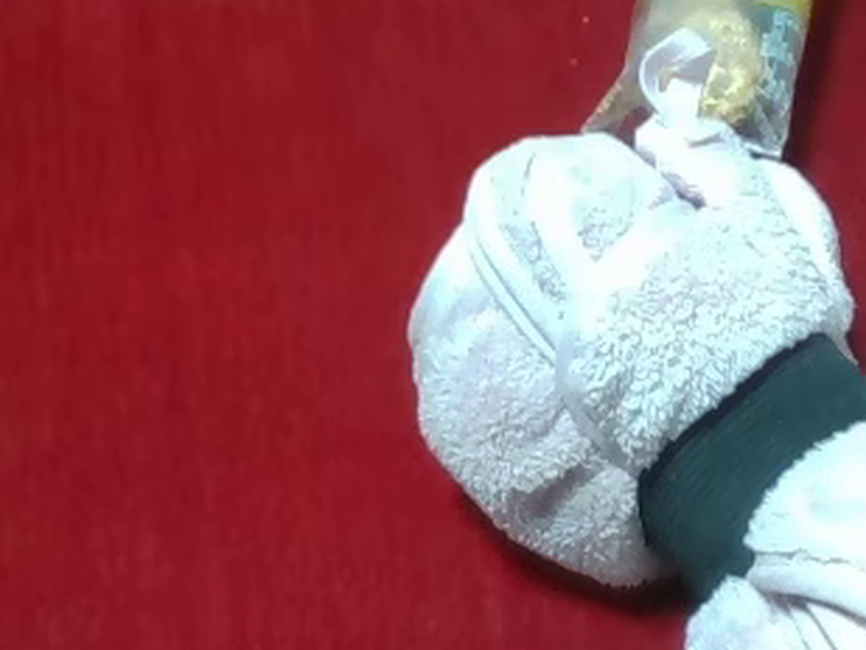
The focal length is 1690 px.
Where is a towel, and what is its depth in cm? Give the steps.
Location: (612, 287)
Endpoints: (472, 497), (742, 150)
Apparent span = √((742 − 472)² + (497 − 150)²) = 440 px
Actual span ≈ 9.4 cm
Distance from the camera = focal length × actual span / apparent span = 1690 × 9.4 / 440 = 36.1 cm
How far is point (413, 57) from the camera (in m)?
0.477
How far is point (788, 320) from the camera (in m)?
0.340
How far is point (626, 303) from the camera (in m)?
0.337
